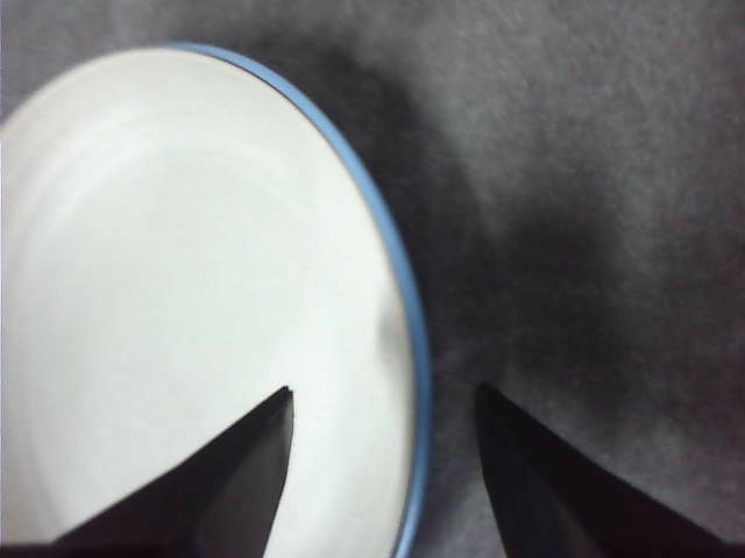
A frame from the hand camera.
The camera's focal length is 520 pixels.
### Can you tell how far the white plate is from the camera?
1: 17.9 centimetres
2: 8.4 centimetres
1: 17.9 centimetres

